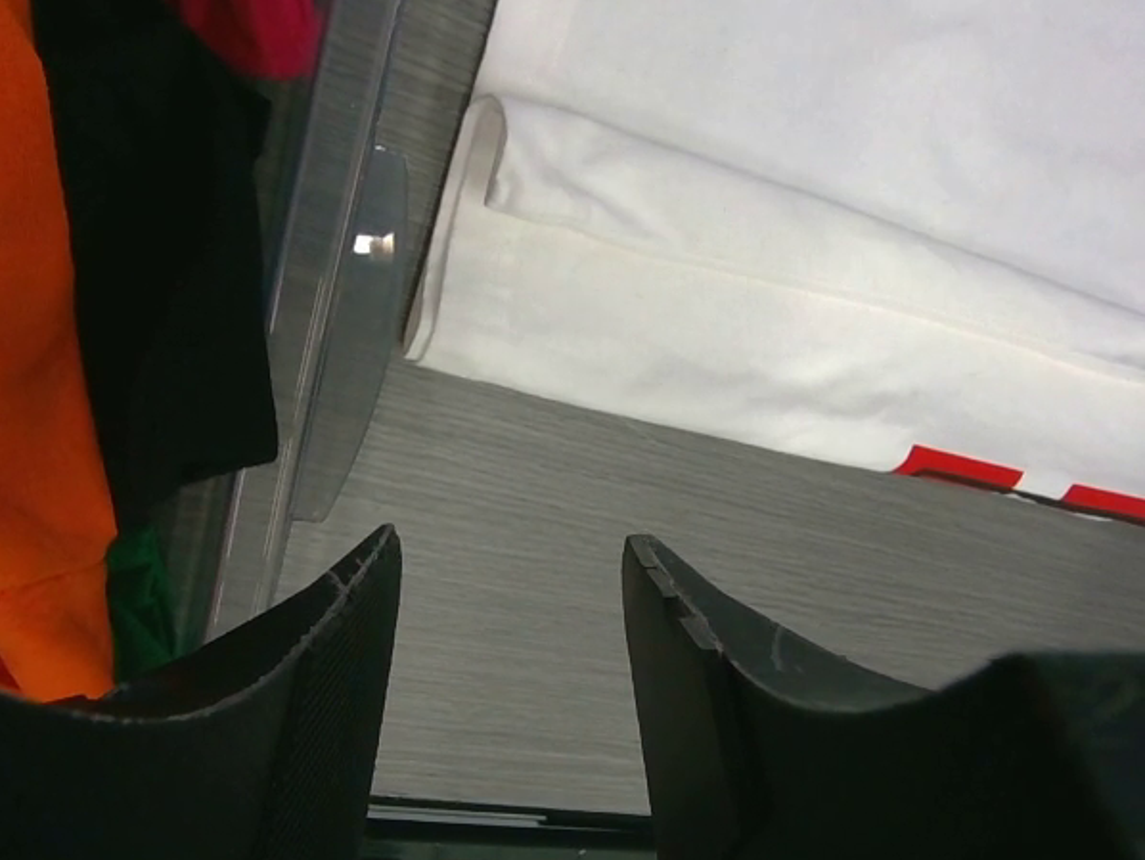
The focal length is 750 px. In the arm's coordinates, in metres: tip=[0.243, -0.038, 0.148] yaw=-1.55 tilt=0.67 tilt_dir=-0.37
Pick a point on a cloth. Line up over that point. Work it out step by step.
Cloth: pixel (159, 129)
Going straight down, the gripper lands at: (411, 403)
Error right in the picture ≈ -0.065 m
Error up in the picture ≈ 0.081 m
Picture right, in the arm's axes = (cos(yaw), sin(yaw)) = (cos(-1.55), sin(-1.55)) = (0.021, -1.000)
Picture up, in the arm's axes = (-sin(yaw), cos(yaw)) = (1.000, 0.021)
Move = error right × picture right + error up × picture up = -0.065 × (0.021, -1.000) + 0.081 × (1.000, 0.021) = (0.080, 0.067) m
Goal = tip + move = (0.243, -0.038) + (0.080, 0.067) = (0.323, 0.029) m
Distance to move = √(0.080² + 0.067²) = 0.104 m
Already lined up (within 0.02 m)? 0.104 ≥ 0.02, so no
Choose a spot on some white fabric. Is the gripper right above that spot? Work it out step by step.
White fabric: pixel (619, 272)
Going straight down, the gripper lands at: (411, 403)
Error right in the picture ≈ 0.079 m
Error up in the picture ≈ 0.045 m
Picture right, in the arm's axes = (cos(yaw), sin(yaw)) = (cos(-1.55), sin(-1.55)) = (0.021, -1.000)
Picture up, in the arm's axes = (-sin(yaw), cos(yaw)) = (1.000, 0.021)
Move = error right × picture right + error up × picture up = 0.079 × (0.021, -1.000) + 0.045 × (1.000, 0.021) = (0.047, -0.078) m
Goal = tip + move = (0.243, -0.038) + (0.047, -0.078) = (0.290, -0.116) m
Distance to move = √(0.047² + (-0.078)²) = 0.091 m
Lined up (within 0.02 m)? 0.091 ≥ 0.02, so no
